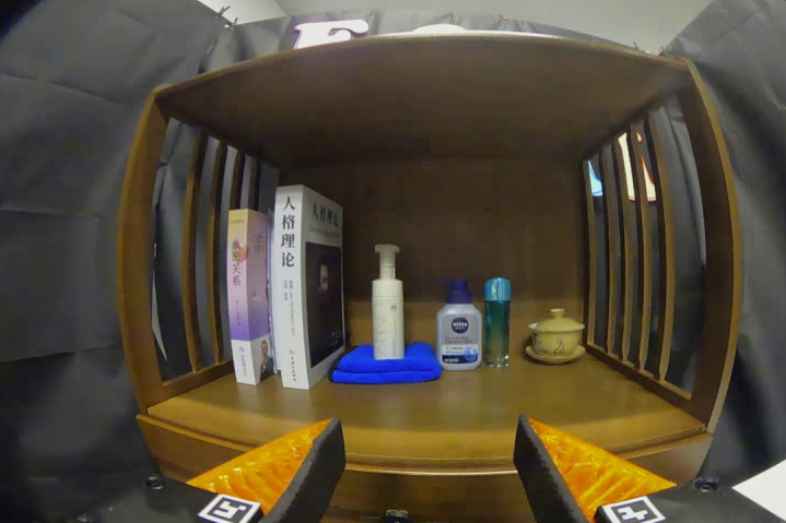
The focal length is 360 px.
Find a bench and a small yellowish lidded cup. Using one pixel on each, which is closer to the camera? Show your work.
Bench: pixel (431, 416), depth ≈ 32.5 cm
Small yellowish lidded cup: pixel (556, 335), depth ≈ 48.0 cm
Comparison: 32.5 < 48.0
Answer: bench
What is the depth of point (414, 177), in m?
0.589
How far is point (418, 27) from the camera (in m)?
0.997
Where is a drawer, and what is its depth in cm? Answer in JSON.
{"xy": [447, 509], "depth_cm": 23.1}
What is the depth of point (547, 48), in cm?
24.3
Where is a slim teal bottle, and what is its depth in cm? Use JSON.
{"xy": [497, 320], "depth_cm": 49.2}
